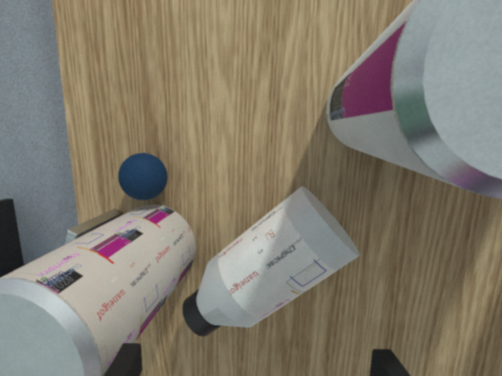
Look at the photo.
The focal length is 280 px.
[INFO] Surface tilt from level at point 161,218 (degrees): 90 degrees
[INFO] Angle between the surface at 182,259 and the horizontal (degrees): 90 degrees
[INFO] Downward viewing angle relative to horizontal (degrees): 75 degrees
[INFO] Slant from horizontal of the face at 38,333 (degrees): 0 degrees
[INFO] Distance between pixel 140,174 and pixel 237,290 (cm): 10 cm
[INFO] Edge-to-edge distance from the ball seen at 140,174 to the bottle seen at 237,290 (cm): 6 cm
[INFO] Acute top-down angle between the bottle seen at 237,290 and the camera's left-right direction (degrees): 42 degrees
